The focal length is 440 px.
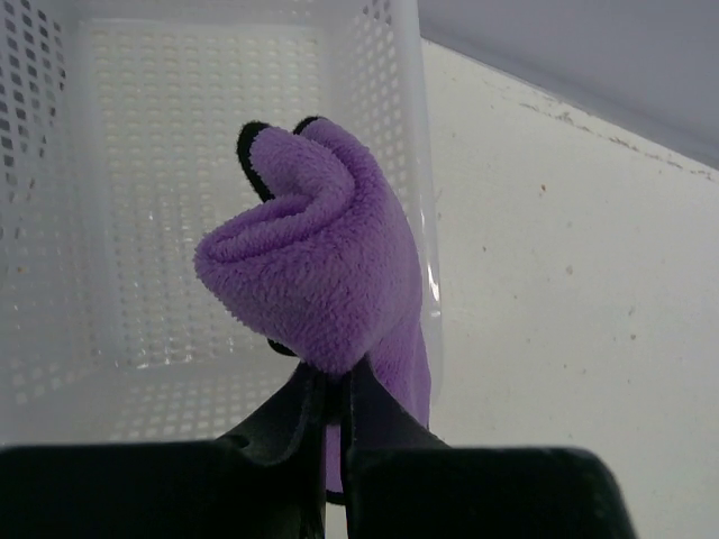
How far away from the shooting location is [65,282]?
0.992 ft

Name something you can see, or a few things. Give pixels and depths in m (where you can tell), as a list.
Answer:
- purple towel [320, 270]: 0.096 m
- clear tub [136, 225]

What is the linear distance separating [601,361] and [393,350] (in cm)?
39.5

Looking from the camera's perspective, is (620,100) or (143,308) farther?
(620,100)

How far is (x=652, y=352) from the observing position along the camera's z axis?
1.535 feet

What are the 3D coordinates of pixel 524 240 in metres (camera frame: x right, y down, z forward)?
(0.153, -0.031, 0.424)

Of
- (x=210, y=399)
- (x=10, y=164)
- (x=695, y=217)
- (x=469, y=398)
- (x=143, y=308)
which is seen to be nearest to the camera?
(x=10, y=164)

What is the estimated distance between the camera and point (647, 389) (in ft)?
1.53

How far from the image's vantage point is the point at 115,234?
1.084ft

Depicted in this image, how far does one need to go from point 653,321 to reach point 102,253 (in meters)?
0.53

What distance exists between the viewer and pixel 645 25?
1.043 feet

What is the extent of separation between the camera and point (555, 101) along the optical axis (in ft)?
1.41

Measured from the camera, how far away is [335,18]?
1.128 feet

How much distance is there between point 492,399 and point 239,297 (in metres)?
0.37

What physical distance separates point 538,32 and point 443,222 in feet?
0.57

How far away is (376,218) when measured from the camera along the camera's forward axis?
0.10 meters

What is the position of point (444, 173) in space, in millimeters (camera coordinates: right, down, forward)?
(71, -91, 401)

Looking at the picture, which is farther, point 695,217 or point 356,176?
point 695,217
